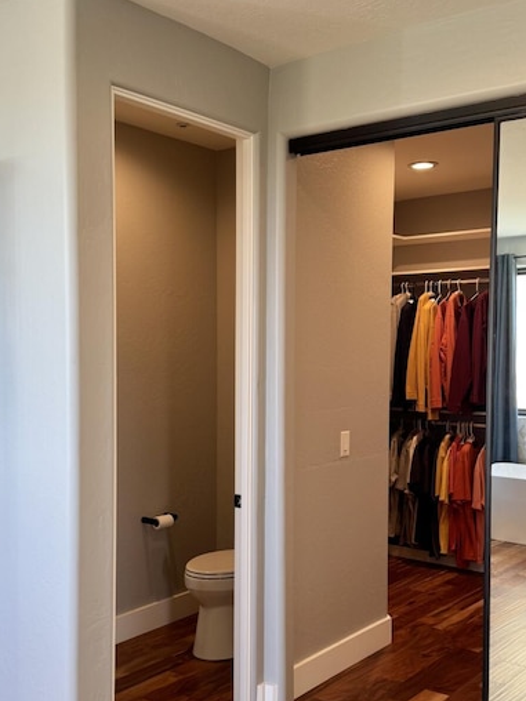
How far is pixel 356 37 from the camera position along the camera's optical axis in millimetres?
3069

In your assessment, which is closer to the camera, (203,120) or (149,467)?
(203,120)

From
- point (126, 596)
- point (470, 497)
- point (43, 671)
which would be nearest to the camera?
point (43, 671)

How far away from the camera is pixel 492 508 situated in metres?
2.85

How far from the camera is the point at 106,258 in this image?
8.72ft

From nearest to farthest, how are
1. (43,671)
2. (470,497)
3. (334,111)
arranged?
1. (43,671)
2. (334,111)
3. (470,497)

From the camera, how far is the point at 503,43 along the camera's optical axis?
9.07ft

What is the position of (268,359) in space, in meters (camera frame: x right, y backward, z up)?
(0.02, -3.34, -0.04)

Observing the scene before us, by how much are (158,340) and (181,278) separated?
0.39 m

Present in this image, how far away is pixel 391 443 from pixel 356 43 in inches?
125

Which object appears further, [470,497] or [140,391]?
[470,497]

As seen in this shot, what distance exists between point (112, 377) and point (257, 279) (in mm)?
860

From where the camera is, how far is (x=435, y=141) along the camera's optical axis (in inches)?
175

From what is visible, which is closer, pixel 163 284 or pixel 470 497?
pixel 163 284

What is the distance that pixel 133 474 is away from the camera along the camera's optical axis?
426 centimetres

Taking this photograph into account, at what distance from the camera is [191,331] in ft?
15.2

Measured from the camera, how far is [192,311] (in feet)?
15.2

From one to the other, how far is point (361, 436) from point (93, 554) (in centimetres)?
162

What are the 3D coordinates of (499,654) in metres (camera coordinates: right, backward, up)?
(0.80, -2.82, -1.04)

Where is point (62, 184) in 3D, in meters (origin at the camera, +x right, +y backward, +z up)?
(-0.61, -2.57, 0.50)

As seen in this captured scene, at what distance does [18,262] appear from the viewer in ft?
8.90

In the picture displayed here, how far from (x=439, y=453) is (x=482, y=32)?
3.12m

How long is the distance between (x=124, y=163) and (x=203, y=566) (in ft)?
6.62
